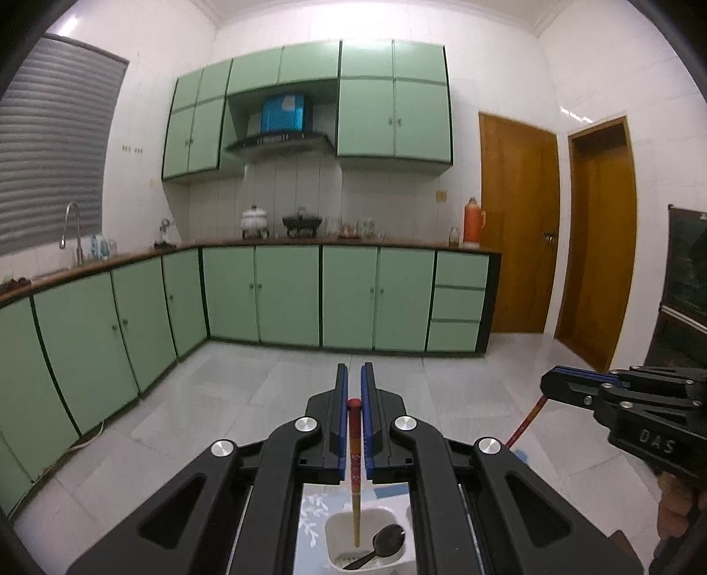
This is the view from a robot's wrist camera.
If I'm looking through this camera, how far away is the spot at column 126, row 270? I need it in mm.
Maybe 1050 mm.
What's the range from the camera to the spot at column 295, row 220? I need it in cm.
The spot at column 295, row 220 sits about 186.9 cm away.
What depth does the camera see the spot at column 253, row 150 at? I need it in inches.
It's roughly 68.9 in from the lens.
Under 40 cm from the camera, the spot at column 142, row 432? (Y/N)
N
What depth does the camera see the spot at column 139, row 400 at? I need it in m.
Approximately 1.127 m.
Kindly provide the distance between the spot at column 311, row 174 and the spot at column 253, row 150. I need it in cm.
Roughly 55.0 cm.
